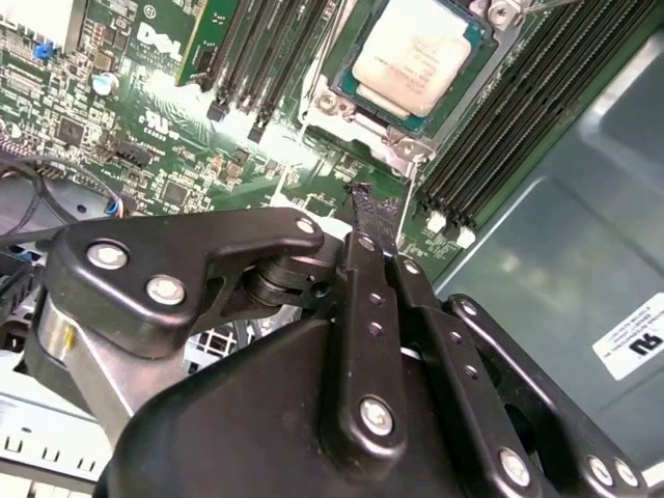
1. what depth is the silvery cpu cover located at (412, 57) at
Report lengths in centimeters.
Its depth is about 18.3 centimeters.
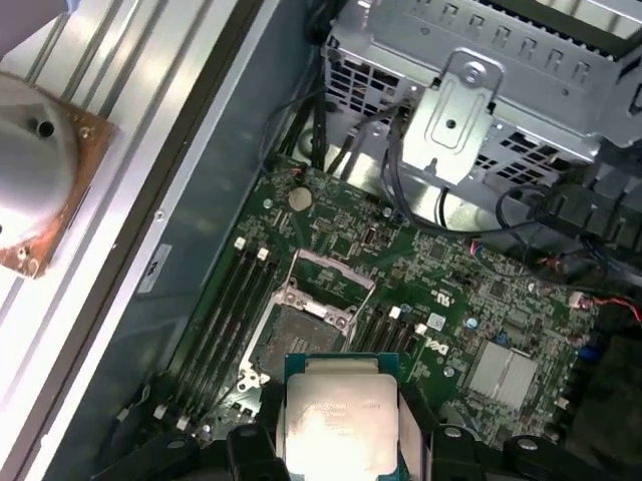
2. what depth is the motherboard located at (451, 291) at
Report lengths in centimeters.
Its depth is about 33.1 centimeters.
